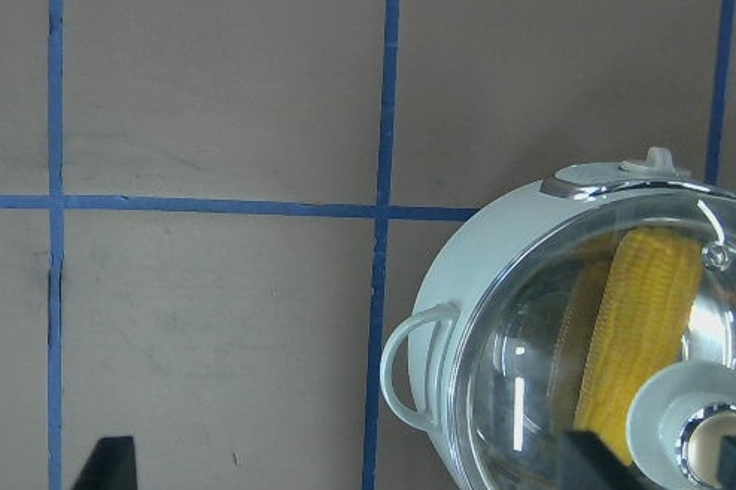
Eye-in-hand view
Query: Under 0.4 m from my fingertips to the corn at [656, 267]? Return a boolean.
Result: true
